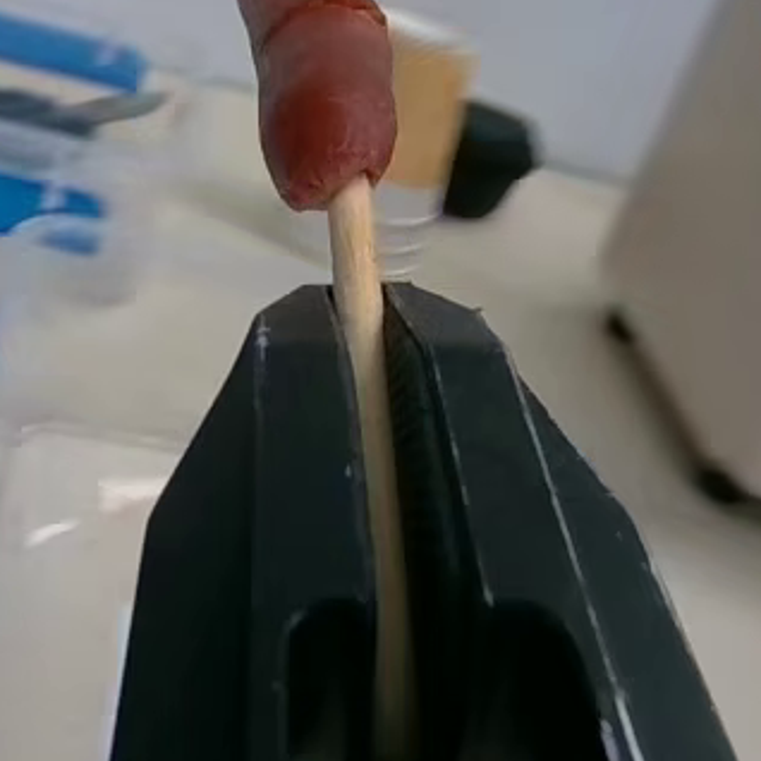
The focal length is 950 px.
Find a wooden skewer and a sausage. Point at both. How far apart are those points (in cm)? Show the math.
Wooden skewer: at (350, 214), depth ≈ 10.1 cm
Sausage: at (319, 34), depth ≈ 12.1 cm
Difference across the image ≈ 2.4 cm
Depth difference = 12.1 - 10.1 = 2.0 cm
Straight-line distance = √(difference across the image² + depth difference²) = √(2.4² + 2.0²) = 3.1 cm
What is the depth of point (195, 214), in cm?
41.4
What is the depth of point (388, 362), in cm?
8.4
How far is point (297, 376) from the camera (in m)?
0.073
